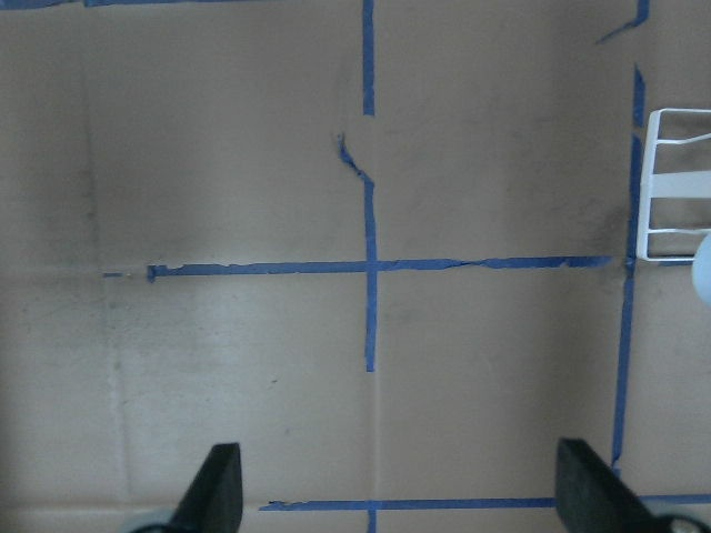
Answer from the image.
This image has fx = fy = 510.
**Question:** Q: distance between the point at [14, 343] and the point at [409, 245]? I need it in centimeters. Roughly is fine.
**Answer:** Approximately 39 cm.

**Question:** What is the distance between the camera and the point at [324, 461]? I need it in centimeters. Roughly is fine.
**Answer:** Approximately 50 cm.

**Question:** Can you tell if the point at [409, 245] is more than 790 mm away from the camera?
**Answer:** No.

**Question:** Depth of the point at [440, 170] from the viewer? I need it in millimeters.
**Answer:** Approximately 461 mm.

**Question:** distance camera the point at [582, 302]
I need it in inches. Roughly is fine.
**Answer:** Approximately 19 in.

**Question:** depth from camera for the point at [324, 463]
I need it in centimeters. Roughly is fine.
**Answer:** Approximately 50 cm.

